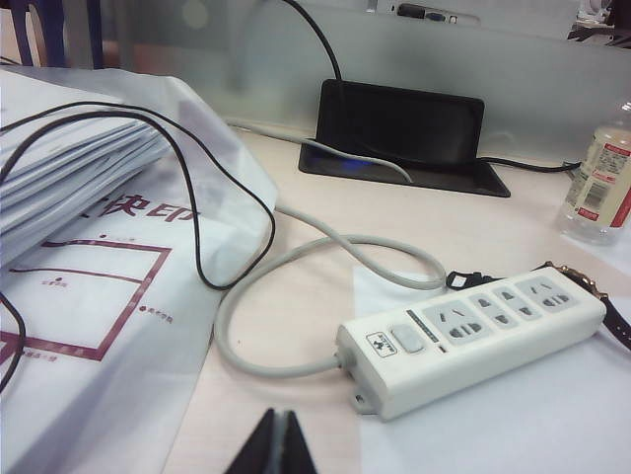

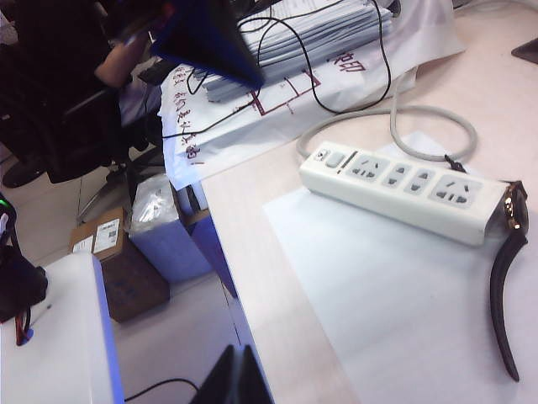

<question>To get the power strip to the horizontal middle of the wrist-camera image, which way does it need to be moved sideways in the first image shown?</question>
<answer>left</answer>
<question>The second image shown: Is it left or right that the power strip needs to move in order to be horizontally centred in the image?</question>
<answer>left</answer>
